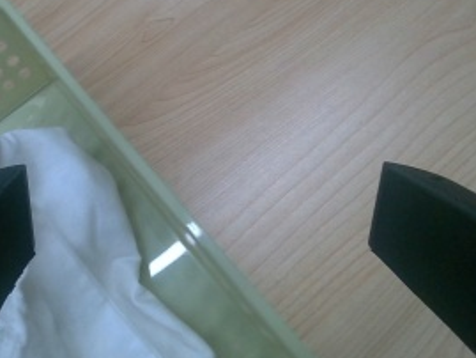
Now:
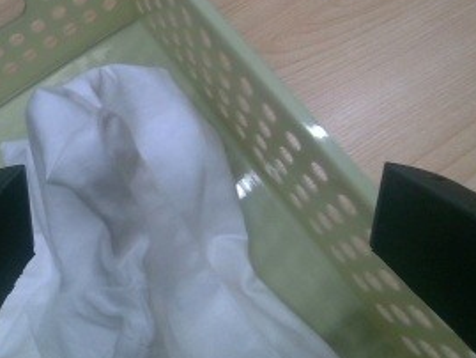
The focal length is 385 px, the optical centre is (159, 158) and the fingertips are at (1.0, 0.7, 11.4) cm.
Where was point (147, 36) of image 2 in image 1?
[61, 96]
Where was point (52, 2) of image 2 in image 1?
out of view
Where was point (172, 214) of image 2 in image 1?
[63, 245]
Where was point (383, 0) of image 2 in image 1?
[248, 48]
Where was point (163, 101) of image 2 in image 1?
[58, 155]
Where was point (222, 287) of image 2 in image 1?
[109, 301]
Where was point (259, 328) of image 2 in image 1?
[143, 332]
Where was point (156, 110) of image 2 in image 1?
[51, 163]
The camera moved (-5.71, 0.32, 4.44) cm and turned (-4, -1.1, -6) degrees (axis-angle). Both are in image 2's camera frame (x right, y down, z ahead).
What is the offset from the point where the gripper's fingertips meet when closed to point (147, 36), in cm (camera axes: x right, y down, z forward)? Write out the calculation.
In image 1: (61, 96)
Lens distortion: small
With the camera's turn undone = (61, 96) rotated by (4, 1.1, 6) degrees = (76, 59)
Disparity in x = 76 − 147 = -71 px
Pixels from centre = 76 − 159 = -83 px
Depth = (focal length × move right − pixels from centre × move ahead) / disparity = (385 × (-5.71) − (-83) × 4.44) / (-71) = (-2198.35 − (-368.52)) / (-71) = -1829.83 / (-71) = 25.8 cm
Right of the camera = (x − centre x) × depth / focal length = (147 − 159) × 25.8 / 385 = -0.8 cm
Down from the camera = (y − centre y) × depth / focal length = (36 − 158) × 25.8 / 385 = -8.2 cm
From the fingertips = (right, down, depth) − fingertips = (-0.8, -8.2, 25.8) − (1.0, 0.7, 11.4) = (-1.8, -8.9, 14.4) cm
Would the fingertips close on that exact spot? no
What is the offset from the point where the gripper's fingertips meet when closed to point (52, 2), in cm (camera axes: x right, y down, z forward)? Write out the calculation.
In image 1: out of view, so can't triangulate
Depth by eye ≈ 22.1 cm
Right of the camera = (x − centre x) × depth / focal length = (52 − 159) × 22.1 / 385 = -6.1 cm
Down from the camera = (y − centre y) × depth / focal length = (2 − 158) × 22.1 / 385 = -9.0 cm
From the fingertips = (right, down, depth) − fingertips = (-6.1, -9.0, 22.1) − (1.0, 0.7, 11.4) = (-7.1, -9.7, 10.7) cm
Would the fingertips close on that exact spot? no
